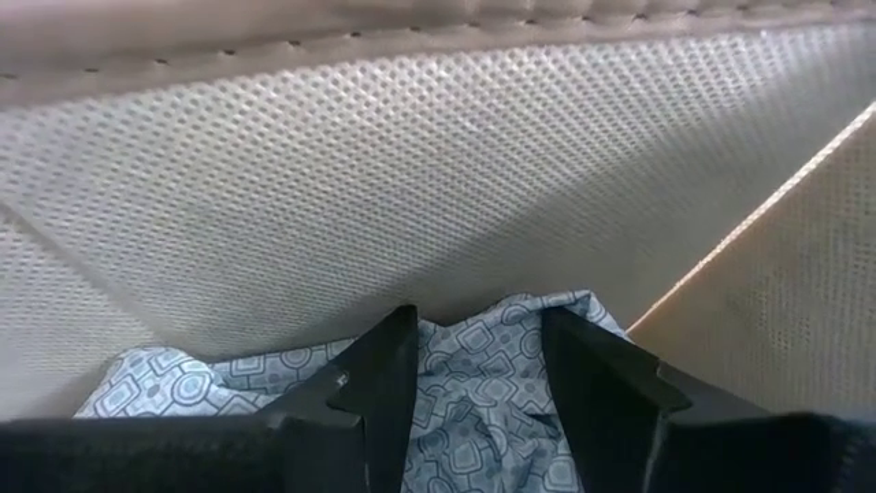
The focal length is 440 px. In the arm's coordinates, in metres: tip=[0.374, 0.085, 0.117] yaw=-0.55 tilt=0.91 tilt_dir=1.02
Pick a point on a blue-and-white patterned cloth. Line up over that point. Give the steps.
Blue-and-white patterned cloth: at (478, 348)
Spot straight below the gripper: (482, 326)
Offset right in the picture ≈ -0.001 m
Offset up in the picture ≈ -0.004 m
Picture right, in the arm's axes = (cos(yaw), sin(yaw)) = (cos(-0.55), sin(-0.55)) = (0.853, -0.523)
Picture up, in the arm's axes = (-sin(yaw), cos(yaw)) = (0.523, 0.853)
Move = offset right × picture right + offset up × picture up = -0.001 × (0.853, -0.523) + (-0.004) × (0.523, 0.853) = (-0.003, -0.003) m
Goal = tip + move = (0.374, 0.085) + (-0.003, -0.003) = (0.371, 0.082) m
Length of the move = √((-0.003)² + (-0.003)²) = 0.004 m
Already lined up (within 0.02 m)? 0.004 < 0.02, so yes
